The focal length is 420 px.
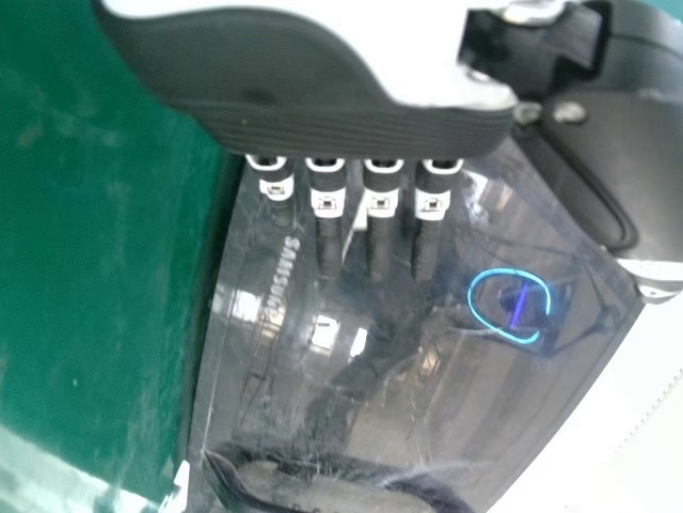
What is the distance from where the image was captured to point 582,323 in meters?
0.232

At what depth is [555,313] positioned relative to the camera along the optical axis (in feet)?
0.756

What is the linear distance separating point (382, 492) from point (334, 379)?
0.124 m

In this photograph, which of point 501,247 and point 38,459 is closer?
point 38,459

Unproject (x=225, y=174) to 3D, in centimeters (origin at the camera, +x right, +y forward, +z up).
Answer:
(-6.8, 22.2, 3.9)

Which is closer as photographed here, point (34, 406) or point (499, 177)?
point (34, 406)

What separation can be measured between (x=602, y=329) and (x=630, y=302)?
24 mm

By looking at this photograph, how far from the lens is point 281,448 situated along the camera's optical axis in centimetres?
28.1

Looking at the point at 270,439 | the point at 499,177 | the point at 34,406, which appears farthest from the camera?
the point at 270,439

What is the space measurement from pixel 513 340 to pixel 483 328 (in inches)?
0.88

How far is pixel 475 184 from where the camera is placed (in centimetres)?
20.2

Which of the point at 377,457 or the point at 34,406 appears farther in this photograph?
the point at 377,457

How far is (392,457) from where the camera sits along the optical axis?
0.282 m

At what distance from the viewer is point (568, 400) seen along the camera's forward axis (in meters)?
0.257

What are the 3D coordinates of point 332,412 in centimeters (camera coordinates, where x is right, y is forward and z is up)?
(-1.2, 26.5, -11.0)

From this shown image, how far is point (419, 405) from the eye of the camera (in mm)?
261

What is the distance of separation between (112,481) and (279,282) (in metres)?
0.138

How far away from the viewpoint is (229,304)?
23.6 centimetres

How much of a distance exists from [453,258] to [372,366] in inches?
3.29

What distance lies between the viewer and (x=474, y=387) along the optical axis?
254 mm

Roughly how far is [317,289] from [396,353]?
0.205 feet

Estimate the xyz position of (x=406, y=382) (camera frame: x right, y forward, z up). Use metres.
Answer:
(0.035, 0.253, -0.085)

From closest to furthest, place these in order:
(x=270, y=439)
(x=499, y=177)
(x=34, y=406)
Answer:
1. (x=34, y=406)
2. (x=499, y=177)
3. (x=270, y=439)
